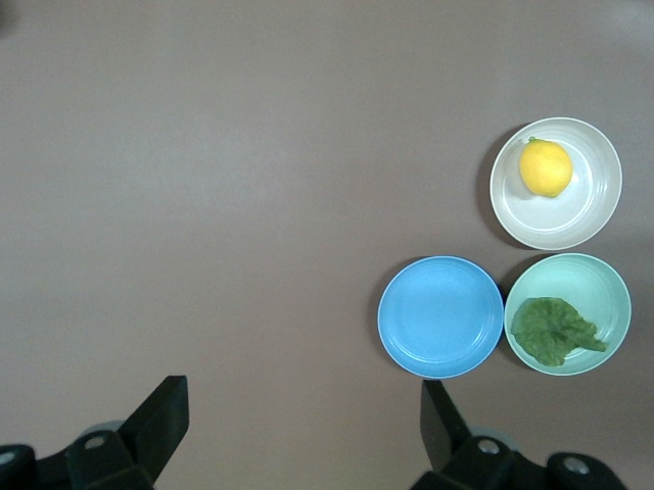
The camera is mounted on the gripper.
- Not the length, the width: how wide is the lemon near (546,163)?
[A] 35 centimeters
[B] 21 centimeters
[C] 12 centimeters
[D] 7 centimeters
- D
- Could you tell me how far apart the lettuce near (548,327) and the lemon near (546,163) really are?
[A] 40 centimeters
[B] 25 centimeters
- B
- Work out how far the lettuce near (548,327) is from the camera's viewpoint.
[A] 317 centimeters
[B] 106 centimeters
[C] 183 centimeters
[D] 61 centimeters
- D
